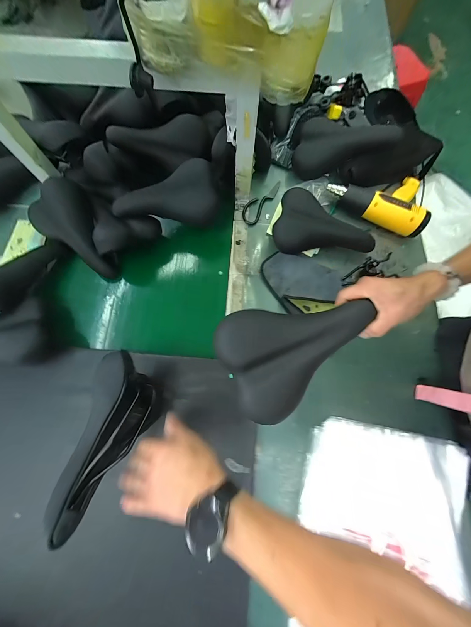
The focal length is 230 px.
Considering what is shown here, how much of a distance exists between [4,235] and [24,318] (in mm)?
341

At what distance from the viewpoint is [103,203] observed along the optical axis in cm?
61.1

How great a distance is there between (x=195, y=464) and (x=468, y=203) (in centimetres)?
155.6

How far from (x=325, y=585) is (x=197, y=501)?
0.134 meters

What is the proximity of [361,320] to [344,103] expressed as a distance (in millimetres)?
835

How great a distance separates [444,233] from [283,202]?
0.897m

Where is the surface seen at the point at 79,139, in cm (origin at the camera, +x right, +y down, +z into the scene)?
(-39.0, -43.4, 57.8)

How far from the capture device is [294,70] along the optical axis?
0.373 m

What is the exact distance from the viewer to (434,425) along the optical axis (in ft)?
1.656

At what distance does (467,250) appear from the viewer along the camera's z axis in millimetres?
335

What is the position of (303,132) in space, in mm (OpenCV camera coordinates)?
(195, -522, 664)

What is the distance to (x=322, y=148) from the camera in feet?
2.036

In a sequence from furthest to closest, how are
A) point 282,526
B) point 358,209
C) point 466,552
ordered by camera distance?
1. point 358,209
2. point 466,552
3. point 282,526

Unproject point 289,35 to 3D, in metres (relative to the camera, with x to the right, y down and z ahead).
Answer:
(0.075, -0.388, 0.323)

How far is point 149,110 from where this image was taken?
574 millimetres

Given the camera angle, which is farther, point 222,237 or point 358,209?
point 222,237

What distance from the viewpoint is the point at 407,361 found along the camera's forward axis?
56.1 centimetres

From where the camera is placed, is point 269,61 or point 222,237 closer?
point 269,61

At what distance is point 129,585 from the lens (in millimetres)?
444

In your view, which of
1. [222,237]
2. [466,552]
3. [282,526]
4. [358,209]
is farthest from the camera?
[222,237]

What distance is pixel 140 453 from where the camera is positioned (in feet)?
1.147

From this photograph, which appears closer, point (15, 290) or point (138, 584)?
point (138, 584)

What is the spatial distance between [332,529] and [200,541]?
38.4cm
